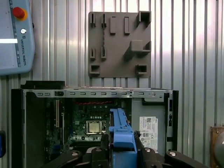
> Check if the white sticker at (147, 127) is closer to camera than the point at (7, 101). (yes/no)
yes
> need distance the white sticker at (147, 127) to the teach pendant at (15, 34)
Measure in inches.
Estimated: 18.2 in.
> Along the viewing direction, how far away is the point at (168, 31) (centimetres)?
Somewhere near 47.2 cm.
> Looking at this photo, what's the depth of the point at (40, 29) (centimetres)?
Looks like 45.5 cm.
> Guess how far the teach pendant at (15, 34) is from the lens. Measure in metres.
0.417 m from the camera.
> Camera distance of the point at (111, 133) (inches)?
Maybe 5.8 in.
